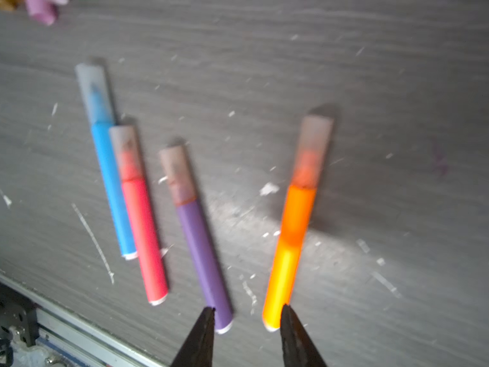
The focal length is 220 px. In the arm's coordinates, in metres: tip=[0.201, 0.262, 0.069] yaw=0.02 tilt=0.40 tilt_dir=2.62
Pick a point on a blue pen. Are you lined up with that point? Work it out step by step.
Blue pen: at (90, 72)
Spot straight below the gripper: (273, 259)
Error right in the image ≈ -0.126 m
Error up in the image ≈ 0.110 m
Image right, in the arm's axes = (cos(yaw), sin(yaw)) = (cos(0.02), sin(0.02)) = (1.000, 0.020)
Image up, in the arm's axes = (-sin(yaw), cos(yaw)) = (-0.020, 1.000)
Move = error right * image right + error up * image up = -0.126 * (1.000, 0.020) + 0.110 * (-0.020, 1.000) = (-0.128, 0.107) m
Goal = tip + move = (0.201, 0.262) + (-0.128, 0.107) = (0.073, 0.369) m
Length of the move = sqrt((-0.128)^2 + 0.107^2) = 0.167 m
Lined up (within 0.02 m)? 0.167 >= 0.02, so no
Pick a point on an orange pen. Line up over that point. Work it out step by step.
Orange pen: at (317, 124)
Spot straight below the gripper: (273, 259)
Error right in the image ≈ 0.021 m
Error up in the image ≈ 0.078 m
Image right, in the arm's axes = (cos(yaw), sin(yaw)) = (cos(0.02), sin(0.02)) = (1.000, 0.020)
Image up, in the arm's axes = (-sin(yaw), cos(yaw)) = (-0.020, 1.000)
Move = error right * image right + error up * image up = 0.021 * (1.000, 0.020) + 0.078 * (-0.020, 1.000) = (0.019, 0.078) m
Goal = tip + move = (0.201, 0.262) + (0.019, 0.078) = (0.220, 0.340) m
Length of the move = sqrt(0.019^2 + 0.078^2) = 0.080 m
Lined up to begin with (within 0.02 m)? 0.080 >= 0.02, so no
